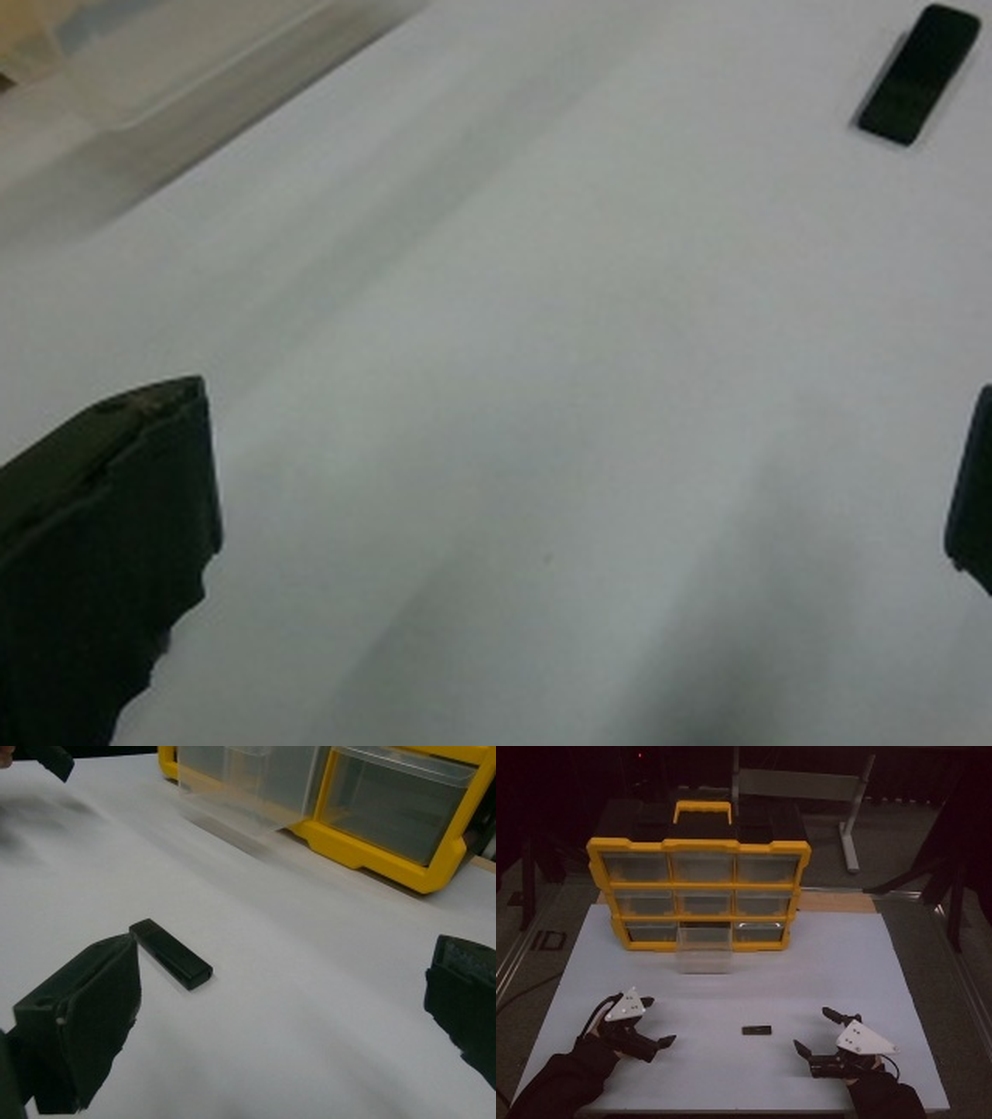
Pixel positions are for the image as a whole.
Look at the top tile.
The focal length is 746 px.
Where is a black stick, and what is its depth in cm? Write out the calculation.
Location: (918, 73)
Edges: (893, 58), (943, 88)
Size in pixels = sqrt((943 - 893)^2 + (88 - 58)^2) = 58 px
Real size ≈ 1.6 cm
Depth = focal length * real size / size in pixels = 746 * 1.6 / 58 = 20.6 cm
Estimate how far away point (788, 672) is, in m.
0.124
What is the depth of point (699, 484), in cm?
14.3
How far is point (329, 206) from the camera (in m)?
0.182
